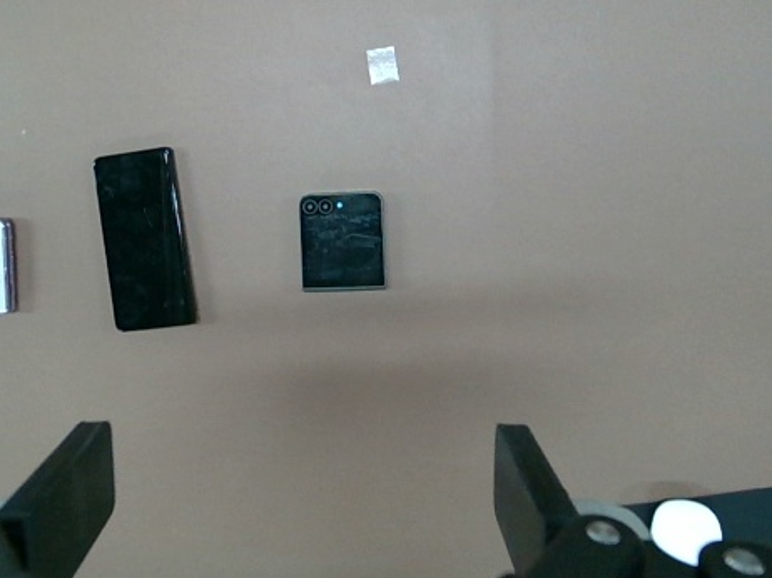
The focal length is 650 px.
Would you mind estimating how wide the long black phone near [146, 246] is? 7.5 cm.
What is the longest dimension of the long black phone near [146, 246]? 15.6 cm.
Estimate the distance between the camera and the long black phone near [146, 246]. 57.2 cm.
